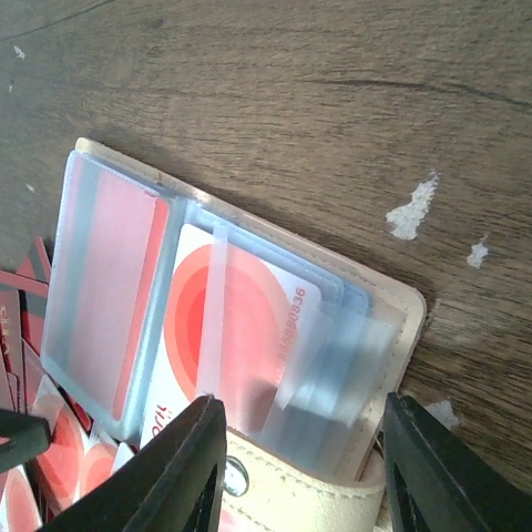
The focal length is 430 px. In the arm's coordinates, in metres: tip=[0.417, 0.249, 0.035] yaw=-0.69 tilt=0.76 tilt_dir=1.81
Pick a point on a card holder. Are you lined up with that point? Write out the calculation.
Card holder: pixel (347, 283)
Where the gripper would land if it went straight down: (329, 409)
Error right in the picture ≈ 0.005 m
Error up in the picture ≈ 0.030 m
Picture right, in the arm's axes = (cos(yaw), sin(yaw)) = (cos(-0.69), sin(-0.69)) = (0.771, -0.637)
Picture up, in the arm's axes = (-sin(yaw), cos(yaw)) = (0.637, 0.771)
Move = error right · picture right + error up · picture up = 0.005 · (0.771, -0.637) + 0.030 · (0.637, 0.771) = (0.023, 0.020) m
Target = tip + move = (0.417, 0.249) + (0.023, 0.020) = (0.440, 0.269) m
Length of the move = √(0.023² + 0.020²) = 0.030 m
Lined up (within 0.02 m)? 0.030 ≥ 0.02, so no
